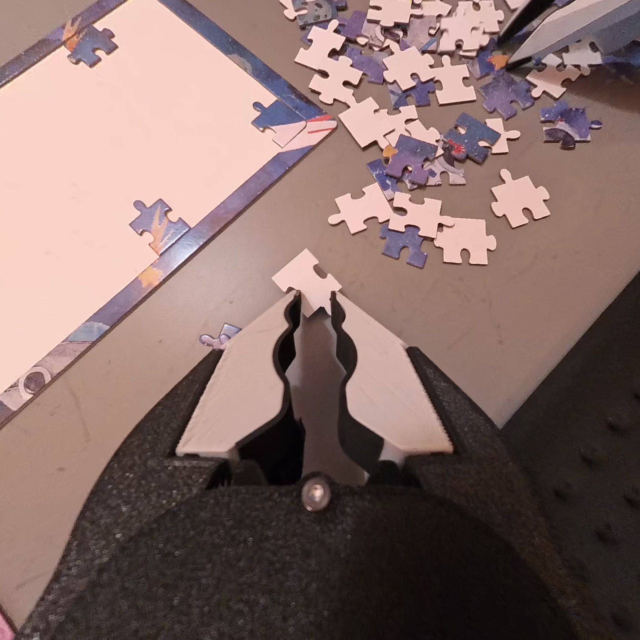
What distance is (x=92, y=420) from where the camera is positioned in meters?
0.153

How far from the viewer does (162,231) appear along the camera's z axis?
0.572 feet

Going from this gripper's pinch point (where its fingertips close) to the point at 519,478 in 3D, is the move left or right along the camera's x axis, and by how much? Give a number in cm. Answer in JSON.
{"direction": "right", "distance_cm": 4.4}

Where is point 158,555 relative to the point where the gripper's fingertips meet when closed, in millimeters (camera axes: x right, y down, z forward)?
(-26, 53, -109)

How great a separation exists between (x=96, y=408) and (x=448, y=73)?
321 mm

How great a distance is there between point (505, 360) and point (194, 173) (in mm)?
231

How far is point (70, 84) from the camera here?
0.647 ft

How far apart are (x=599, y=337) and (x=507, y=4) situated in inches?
10.31

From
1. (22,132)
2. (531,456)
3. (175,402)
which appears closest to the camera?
(175,402)

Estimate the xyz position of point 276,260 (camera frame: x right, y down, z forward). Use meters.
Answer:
(-0.028, -0.038, 0.171)

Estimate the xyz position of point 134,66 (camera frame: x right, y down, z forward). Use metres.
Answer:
(-0.138, -0.189, 0.200)

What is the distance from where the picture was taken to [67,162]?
185 mm

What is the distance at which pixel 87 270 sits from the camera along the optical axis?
0.170 meters

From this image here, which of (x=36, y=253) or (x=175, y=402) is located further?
(x=36, y=253)

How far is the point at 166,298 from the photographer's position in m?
0.167

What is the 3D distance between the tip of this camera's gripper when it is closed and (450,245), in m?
0.091

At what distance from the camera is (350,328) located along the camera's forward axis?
10.5cm

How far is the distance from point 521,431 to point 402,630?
0.140 m

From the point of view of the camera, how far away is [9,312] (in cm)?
16.4

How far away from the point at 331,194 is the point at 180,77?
14.7 centimetres

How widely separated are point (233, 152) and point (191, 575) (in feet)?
0.708

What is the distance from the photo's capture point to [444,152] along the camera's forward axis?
0.183 meters

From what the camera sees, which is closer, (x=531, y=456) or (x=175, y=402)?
(x=175, y=402)

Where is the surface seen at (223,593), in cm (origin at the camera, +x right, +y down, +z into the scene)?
(-1.4, 4.1, 4.0)

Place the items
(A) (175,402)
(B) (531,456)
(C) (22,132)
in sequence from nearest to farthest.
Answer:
(A) (175,402), (B) (531,456), (C) (22,132)

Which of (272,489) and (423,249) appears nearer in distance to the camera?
(272,489)

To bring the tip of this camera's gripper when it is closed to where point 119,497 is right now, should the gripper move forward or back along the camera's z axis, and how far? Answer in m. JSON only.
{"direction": "back", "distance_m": 0.098}
